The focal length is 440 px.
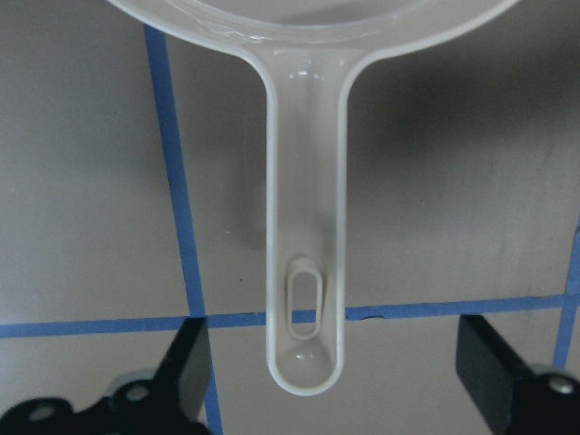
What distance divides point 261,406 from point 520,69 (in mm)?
264

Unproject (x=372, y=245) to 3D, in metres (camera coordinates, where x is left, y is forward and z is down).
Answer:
(-0.049, 0.264, 0.017)

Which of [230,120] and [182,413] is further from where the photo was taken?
[230,120]

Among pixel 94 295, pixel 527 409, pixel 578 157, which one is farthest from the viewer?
pixel 94 295

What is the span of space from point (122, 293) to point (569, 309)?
0.29 m

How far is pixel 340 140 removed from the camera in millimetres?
175

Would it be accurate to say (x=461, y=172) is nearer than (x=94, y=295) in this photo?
Yes

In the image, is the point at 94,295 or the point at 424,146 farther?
the point at 94,295

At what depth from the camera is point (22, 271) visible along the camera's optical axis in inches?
10.41

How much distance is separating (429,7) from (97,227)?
213 millimetres

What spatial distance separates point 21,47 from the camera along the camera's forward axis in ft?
0.72

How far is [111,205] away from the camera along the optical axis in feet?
0.82

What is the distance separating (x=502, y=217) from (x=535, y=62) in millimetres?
87

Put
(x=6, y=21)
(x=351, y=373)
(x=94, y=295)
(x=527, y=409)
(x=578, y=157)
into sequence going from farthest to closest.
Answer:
(x=351, y=373), (x=94, y=295), (x=578, y=157), (x=6, y=21), (x=527, y=409)

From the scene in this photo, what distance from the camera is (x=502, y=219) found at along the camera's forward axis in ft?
0.85

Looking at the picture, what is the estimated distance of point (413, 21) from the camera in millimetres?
207

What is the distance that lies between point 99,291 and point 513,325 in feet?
0.87

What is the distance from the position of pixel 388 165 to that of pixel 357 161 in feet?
0.06

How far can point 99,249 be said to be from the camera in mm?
260

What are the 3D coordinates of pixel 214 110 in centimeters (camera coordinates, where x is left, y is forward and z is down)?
(4.0, 23.3, -5.6)

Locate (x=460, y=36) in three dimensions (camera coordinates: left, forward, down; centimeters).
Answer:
(-8.7, 22.2, -9.2)

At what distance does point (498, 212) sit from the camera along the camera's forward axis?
258 millimetres

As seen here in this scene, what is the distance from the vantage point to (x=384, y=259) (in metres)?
0.27
